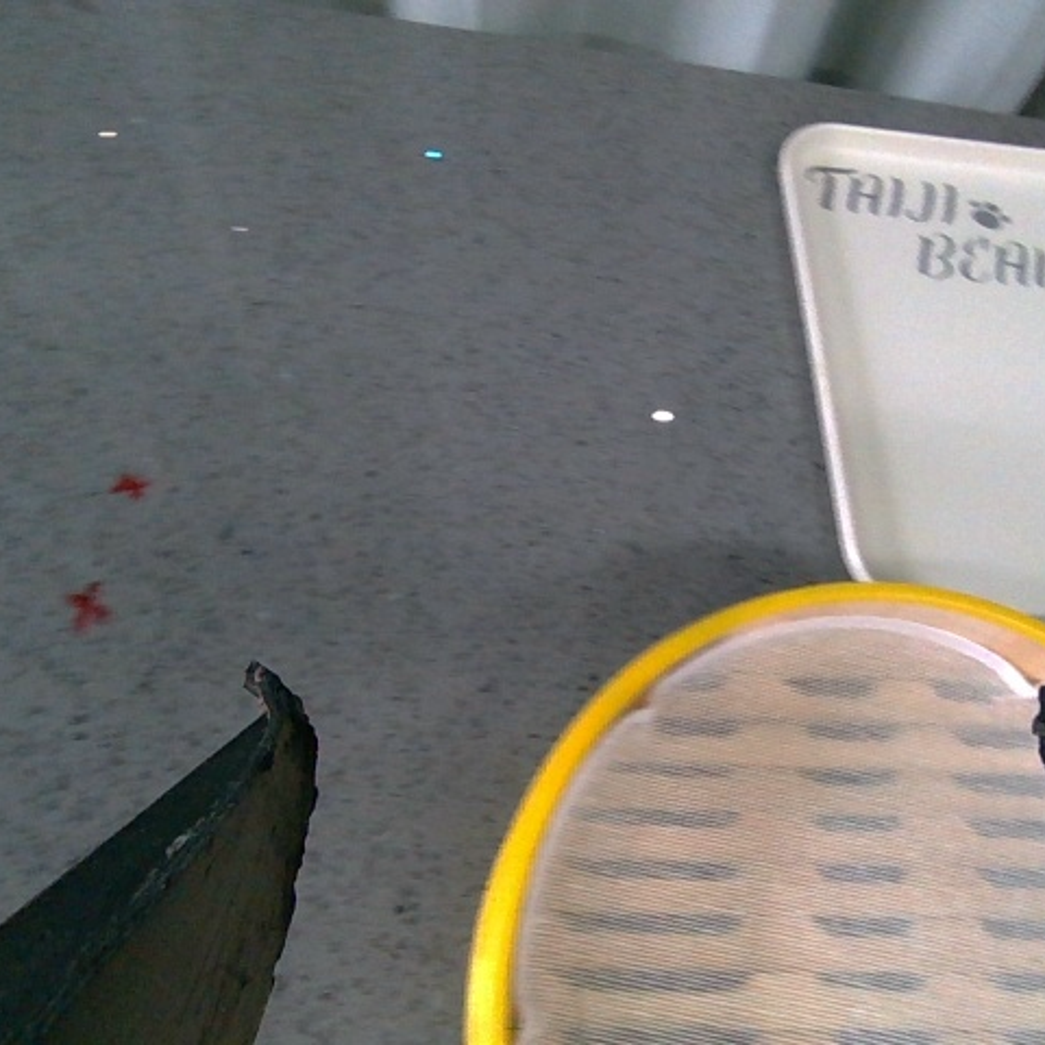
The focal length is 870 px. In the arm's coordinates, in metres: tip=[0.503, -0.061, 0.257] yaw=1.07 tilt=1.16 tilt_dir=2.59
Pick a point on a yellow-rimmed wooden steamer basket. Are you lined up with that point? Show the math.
Yellow-rimmed wooden steamer basket: pixel (789, 837)
Where the gripper would land if lowered vertically: (544, 944)
Offset right in the picture ≈ 0.070 m
Offset up in the picture ≈ 0.032 m
Picture right, in the arm's axes = (cos(yaw), sin(yaw)) = (cos(1.07), sin(1.07)) = (0.480, 0.877)
Picture up, in the arm's axes = (-sin(yaw), cos(yaw)) = (-0.877, 0.480)
Move = offset right × picture right + offset up × picture up = 0.070 × (0.480, 0.877) + 0.032 × (-0.877, 0.480) = (0.006, 0.077) m
New position = tip + move = (0.503, -0.061) + (0.006, 0.077) = (0.509, 0.016) m
Distance to move = √(0.006² + 0.077²) = 0.077 m
Lined up (within 0.02 m)? 0.077 ≥ 0.02, so no
